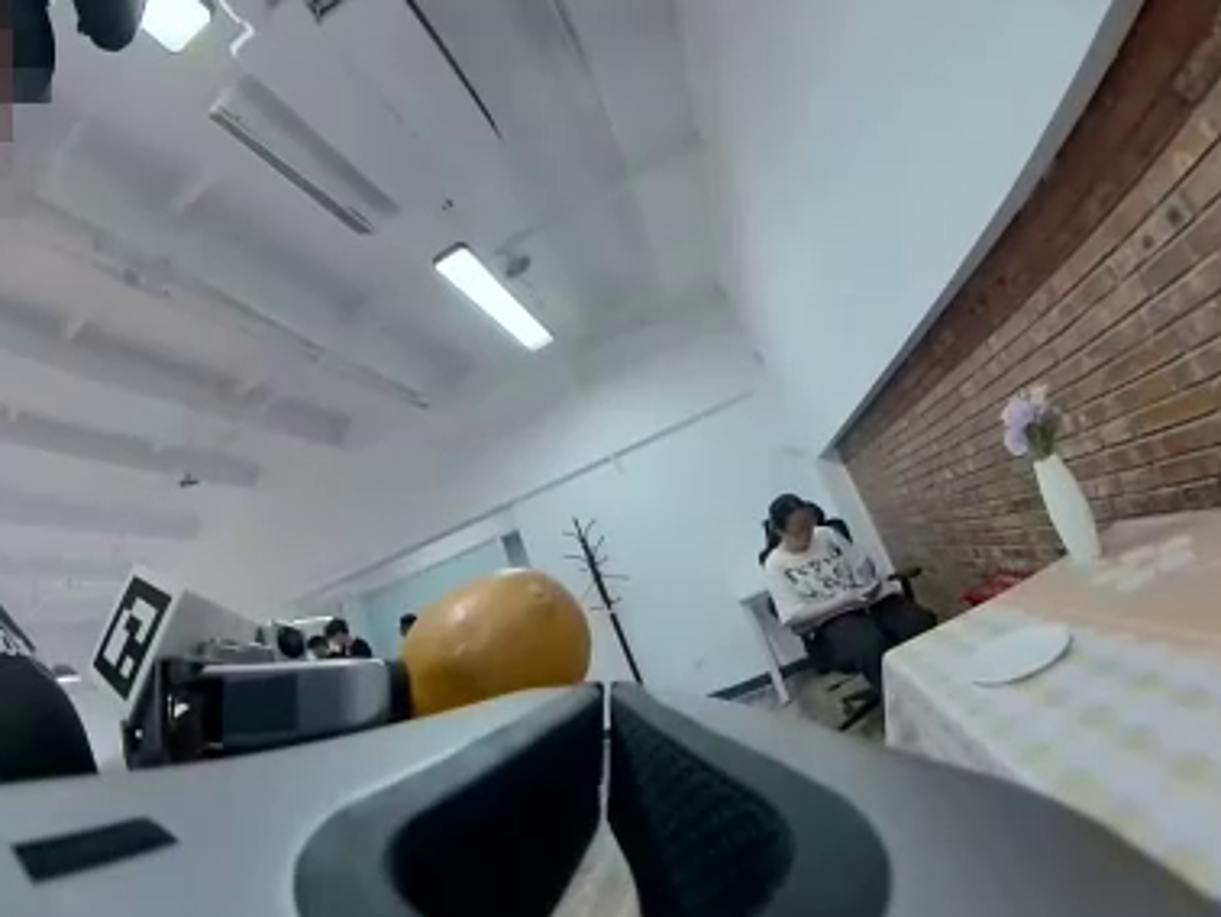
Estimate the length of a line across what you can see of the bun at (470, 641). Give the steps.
True size: about 6.8 cm
Edge pixels: (397, 657), (587, 618)
Apparent size = sqrt((587 - 397)^2 + (657 - 618)^2) = 194 px
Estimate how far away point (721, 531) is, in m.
3.681
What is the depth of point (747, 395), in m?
3.851
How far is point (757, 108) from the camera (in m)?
1.588
